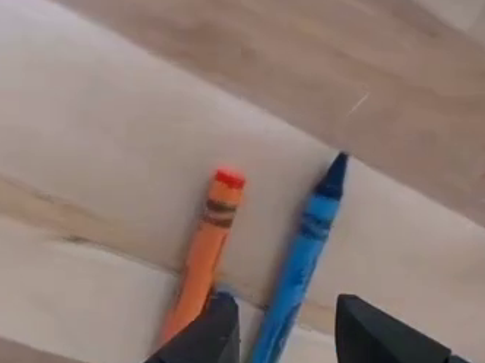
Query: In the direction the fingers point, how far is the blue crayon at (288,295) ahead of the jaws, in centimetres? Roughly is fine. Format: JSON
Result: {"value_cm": 3}
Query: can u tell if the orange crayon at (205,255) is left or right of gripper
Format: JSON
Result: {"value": "left"}
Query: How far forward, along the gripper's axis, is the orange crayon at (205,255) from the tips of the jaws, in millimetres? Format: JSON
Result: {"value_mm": 25}
